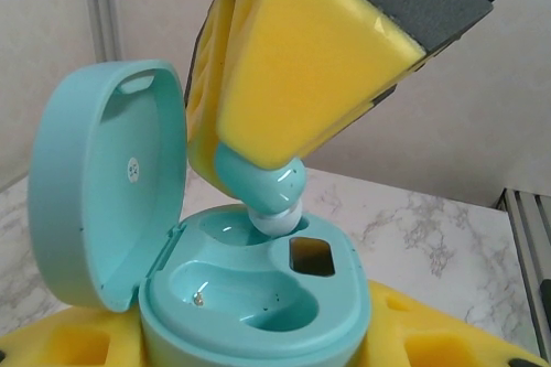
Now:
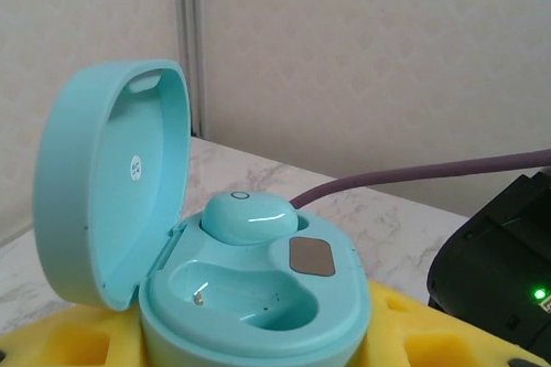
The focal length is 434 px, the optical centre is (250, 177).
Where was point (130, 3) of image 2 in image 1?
out of view
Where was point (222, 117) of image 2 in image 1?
hidden
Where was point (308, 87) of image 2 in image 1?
hidden
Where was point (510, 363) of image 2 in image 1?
on the gripper
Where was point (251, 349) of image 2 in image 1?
moved
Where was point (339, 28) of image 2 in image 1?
hidden
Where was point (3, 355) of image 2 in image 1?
on the gripper
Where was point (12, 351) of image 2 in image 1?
on the gripper
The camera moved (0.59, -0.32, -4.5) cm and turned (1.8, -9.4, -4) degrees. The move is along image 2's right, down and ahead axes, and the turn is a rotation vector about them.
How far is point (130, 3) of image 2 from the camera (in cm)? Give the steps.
Match in image 1: out of view, so can't triangulate
Depth by eye: about 72.6 cm
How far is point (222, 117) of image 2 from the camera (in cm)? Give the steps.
Match in image 1: hidden, so can't triangulate
Depth by eye: about 94.4 cm
